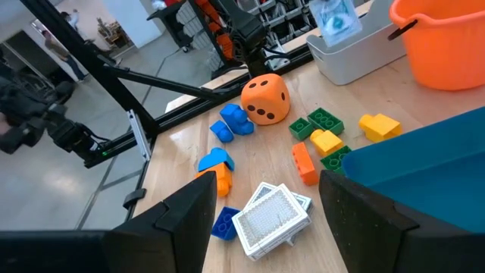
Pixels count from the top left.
Query: Fingers closer to the orange die at [265, 95] or the bucket at [442, 23]? Reply in plain English.
Result: Closest is the bucket.
Query: Side of the small green brick at [300, 128] with respect to the end effector: left or right? Reply in plain English.
Result: Right!
Query: What is the remaining forward travel for the fingers to reach the small green brick at [300, 128]? Reply in plain English.
Result: Roughly 323 mm ahead of the tips.
